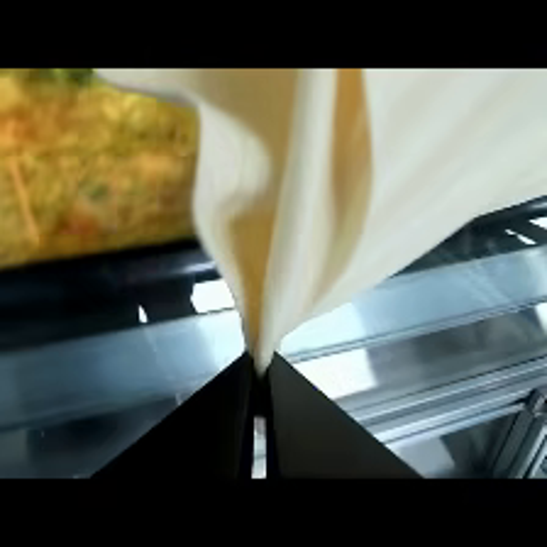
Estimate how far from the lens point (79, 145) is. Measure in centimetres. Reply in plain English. Looking through the camera, point (79, 145) is about 19.1 centimeters away.
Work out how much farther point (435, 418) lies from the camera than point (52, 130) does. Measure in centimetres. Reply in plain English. Depth-wise, point (435, 418) exceeds point (52, 130) by 14.1 centimeters.
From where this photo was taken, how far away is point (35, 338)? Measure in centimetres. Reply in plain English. The image puts point (35, 338) at a depth of 21.7 centimeters.
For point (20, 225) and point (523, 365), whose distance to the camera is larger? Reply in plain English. Of point (20, 225) and point (523, 365), the more distant from the viewpoint is point (523, 365).
